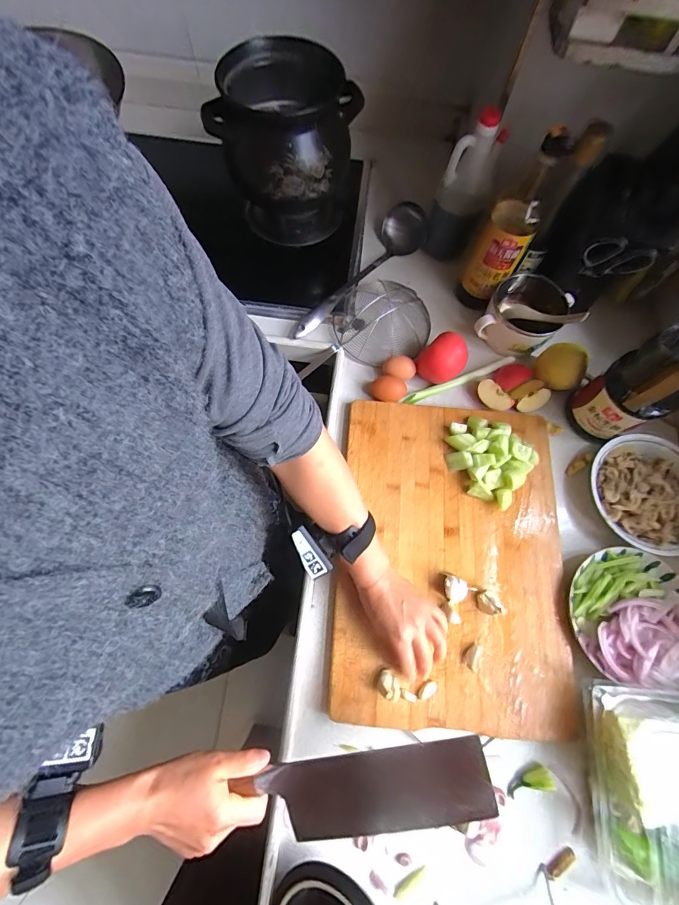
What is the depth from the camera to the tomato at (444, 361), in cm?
59.8
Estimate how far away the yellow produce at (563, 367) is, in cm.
59.5
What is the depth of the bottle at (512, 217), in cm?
56.2
